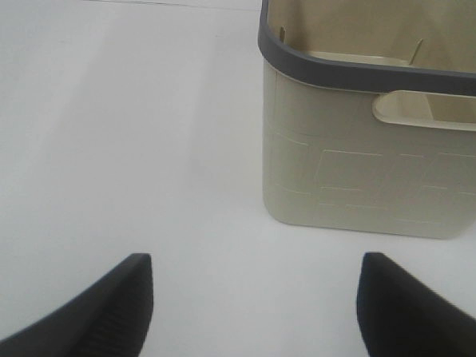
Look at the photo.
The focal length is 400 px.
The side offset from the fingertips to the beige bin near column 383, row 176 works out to 108mm right.
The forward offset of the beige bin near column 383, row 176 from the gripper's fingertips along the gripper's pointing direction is 201mm.
